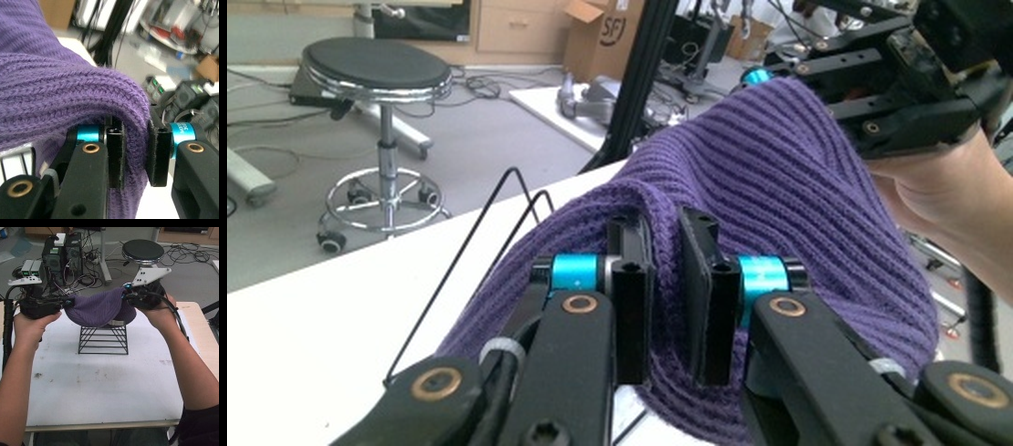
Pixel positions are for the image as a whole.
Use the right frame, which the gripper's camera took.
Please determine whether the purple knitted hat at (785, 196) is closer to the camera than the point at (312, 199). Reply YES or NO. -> YES
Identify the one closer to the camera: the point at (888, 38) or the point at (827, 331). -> the point at (827, 331)
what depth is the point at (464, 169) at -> ~66.1 inches
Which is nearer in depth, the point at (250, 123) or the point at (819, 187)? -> the point at (819, 187)
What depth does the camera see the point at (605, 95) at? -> ~89.5 inches
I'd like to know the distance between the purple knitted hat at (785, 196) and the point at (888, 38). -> ~5.7 inches
